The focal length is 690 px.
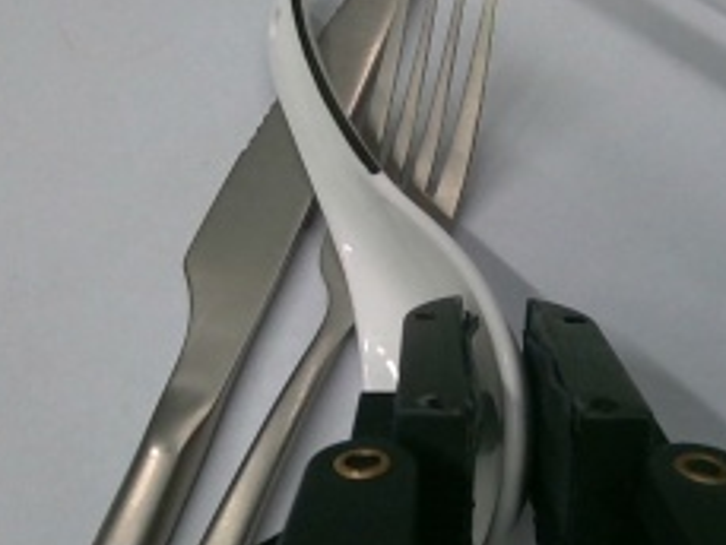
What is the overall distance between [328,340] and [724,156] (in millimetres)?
81

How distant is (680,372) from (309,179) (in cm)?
7.6

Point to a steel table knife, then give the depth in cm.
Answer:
[264,226], 13.8 cm

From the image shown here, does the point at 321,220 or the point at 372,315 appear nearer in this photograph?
the point at 372,315

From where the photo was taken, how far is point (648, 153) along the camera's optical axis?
0.422 ft

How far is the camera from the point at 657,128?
0.130 m

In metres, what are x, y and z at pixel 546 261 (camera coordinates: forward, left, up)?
(0.124, -0.034, 0.002)

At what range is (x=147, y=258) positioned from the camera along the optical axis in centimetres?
14.4

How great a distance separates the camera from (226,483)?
121mm

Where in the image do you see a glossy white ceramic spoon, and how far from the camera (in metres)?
(388, 226), 0.110 metres

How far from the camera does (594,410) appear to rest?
70 millimetres

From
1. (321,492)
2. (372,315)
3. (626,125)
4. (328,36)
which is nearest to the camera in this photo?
(321,492)

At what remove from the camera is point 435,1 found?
6.07 inches

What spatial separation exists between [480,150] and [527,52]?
1.01 inches

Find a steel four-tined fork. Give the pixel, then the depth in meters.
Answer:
(458,160), 0.136 meters

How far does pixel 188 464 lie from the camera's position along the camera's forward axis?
123mm

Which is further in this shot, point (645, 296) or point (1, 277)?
point (1, 277)

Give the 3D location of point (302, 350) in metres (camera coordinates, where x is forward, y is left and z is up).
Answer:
(0.128, 0.011, -0.014)

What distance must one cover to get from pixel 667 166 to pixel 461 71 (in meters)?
0.047

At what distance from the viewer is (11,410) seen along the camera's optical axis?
0.449 ft
